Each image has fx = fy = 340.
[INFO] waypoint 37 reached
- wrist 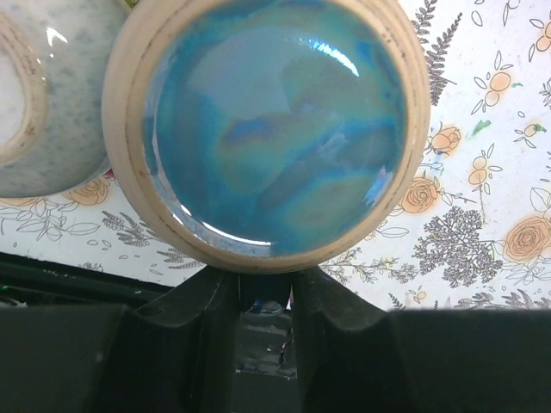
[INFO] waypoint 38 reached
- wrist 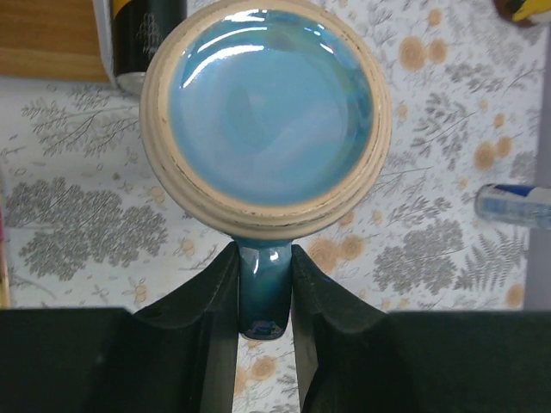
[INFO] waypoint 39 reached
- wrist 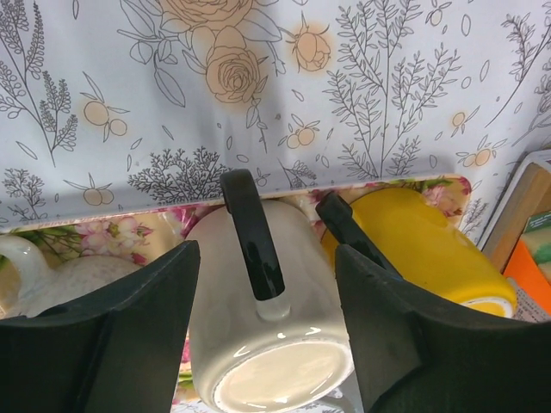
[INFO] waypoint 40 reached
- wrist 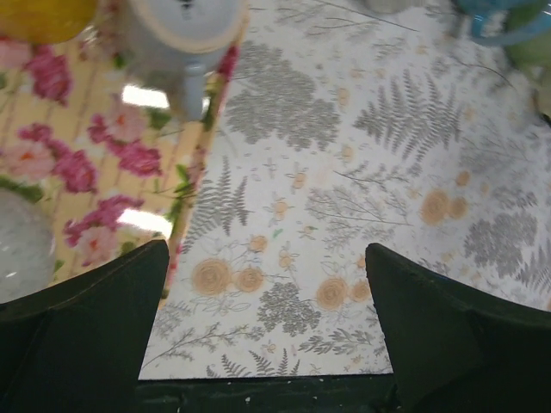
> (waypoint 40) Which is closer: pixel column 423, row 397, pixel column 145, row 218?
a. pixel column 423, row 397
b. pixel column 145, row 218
a
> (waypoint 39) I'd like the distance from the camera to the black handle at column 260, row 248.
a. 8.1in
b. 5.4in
b
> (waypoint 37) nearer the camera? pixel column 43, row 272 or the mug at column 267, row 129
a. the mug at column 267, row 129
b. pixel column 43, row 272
a
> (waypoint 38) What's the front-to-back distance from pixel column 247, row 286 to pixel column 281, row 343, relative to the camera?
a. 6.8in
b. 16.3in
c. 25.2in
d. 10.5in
d
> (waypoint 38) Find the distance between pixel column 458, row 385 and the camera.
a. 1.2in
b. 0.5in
a
